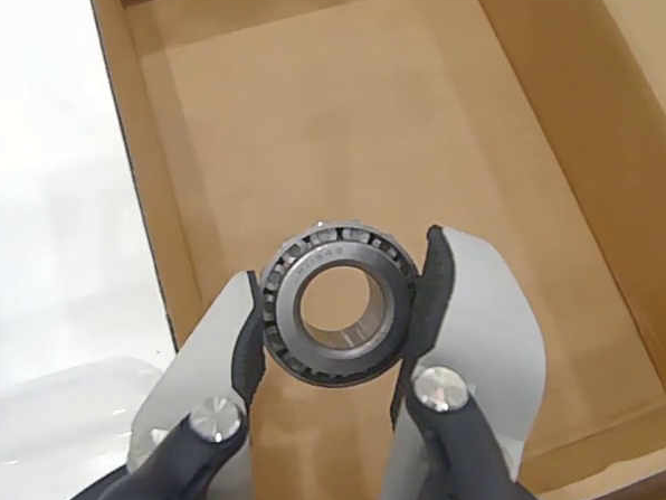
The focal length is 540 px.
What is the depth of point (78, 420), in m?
0.25
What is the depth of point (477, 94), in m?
0.29
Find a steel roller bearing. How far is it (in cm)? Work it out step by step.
Location: (350, 356)
Edge pixels: (319, 385), (351, 222)
Size in the image = √((351 - 319)² + (385 - 222)²) = 166 px
Actual size ≈ 3.8 cm
Depth = focal length × actual size / size in the image = 540 × 3.8 / 166 = 12.4 cm
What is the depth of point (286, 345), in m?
0.12
